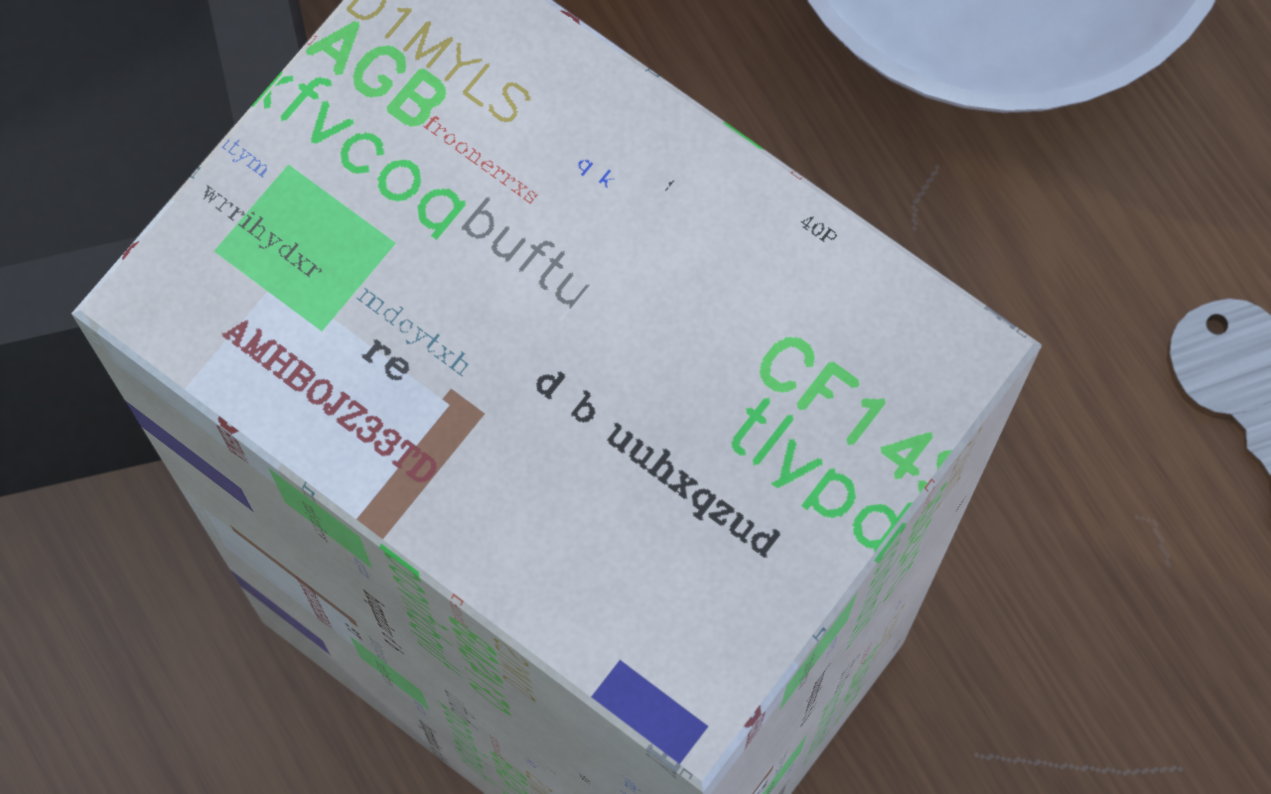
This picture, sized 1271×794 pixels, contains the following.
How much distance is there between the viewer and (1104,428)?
1.589 feet

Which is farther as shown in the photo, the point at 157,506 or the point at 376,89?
the point at 157,506

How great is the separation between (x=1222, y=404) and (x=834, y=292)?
188 millimetres

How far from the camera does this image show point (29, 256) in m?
0.490

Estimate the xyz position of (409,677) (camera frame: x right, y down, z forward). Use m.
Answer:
(-0.032, 0.040, 0.393)

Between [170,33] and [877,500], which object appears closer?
[877,500]

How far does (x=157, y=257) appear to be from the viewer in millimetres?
313

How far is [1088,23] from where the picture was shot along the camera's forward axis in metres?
0.501

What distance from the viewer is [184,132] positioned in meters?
0.497

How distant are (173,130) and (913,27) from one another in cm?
13.6

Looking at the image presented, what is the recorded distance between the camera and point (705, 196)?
1.036ft

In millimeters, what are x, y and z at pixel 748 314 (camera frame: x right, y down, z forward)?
(13, -9, 312)

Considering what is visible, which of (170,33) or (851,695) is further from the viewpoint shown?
(170,33)

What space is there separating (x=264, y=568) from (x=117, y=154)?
4.92 inches

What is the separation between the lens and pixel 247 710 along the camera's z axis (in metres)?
0.470

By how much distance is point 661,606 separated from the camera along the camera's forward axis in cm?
30.2

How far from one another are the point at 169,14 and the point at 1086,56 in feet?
0.552
